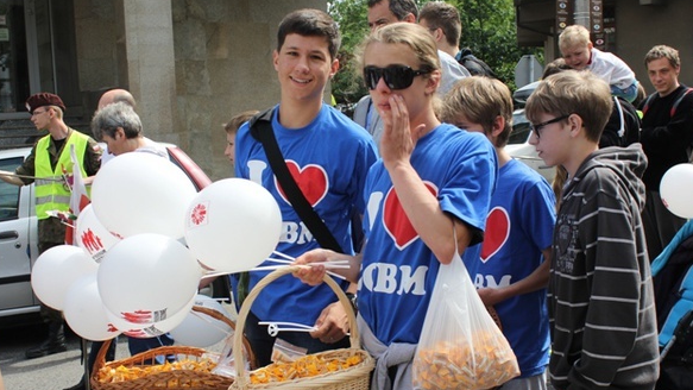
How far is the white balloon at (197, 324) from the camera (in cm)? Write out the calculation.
Edge pixels: (215, 299), (182, 345)
Actual size ≈ 23.8 cm
Size in pixels = √((215 − 182)² + (345 − 299)²) = 57 px
Focal length ≈ 900 px
Distance = focal length × actual size ÷ size in pixels = 900 × 23.8 ÷ 57 = 375.8 cm
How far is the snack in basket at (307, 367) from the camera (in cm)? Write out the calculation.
Edge pixels: (249, 375), (364, 358)
Actual size ≈ 35.4 cm
Size in pixels = √((364 − 249)² + (375 − 358)²) = 116 px
Distance = focal length × actual size ÷ size in pixels = 900 × 35.4 ÷ 116 = 274.7 cm
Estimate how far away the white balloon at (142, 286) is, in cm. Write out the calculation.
Edge pixels: (96, 276), (202, 276)
Actual size ≈ 29.6 cm
Size in pixels = 202 − 96 = 106 px
Distance = focal length × actual size ÷ size in pixels = 900 × 29.6 ÷ 106 = 251.3 cm
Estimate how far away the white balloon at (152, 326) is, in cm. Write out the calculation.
Edge pixels: (107, 316), (194, 305)
Actual size ≈ 26.1 cm
Size in pixels = √((194 − 107)² + (316 − 305)²) = 88 px
Distance = focal length × actual size ÷ size in pixels = 900 × 26.1 ÷ 88 = 266.9 cm
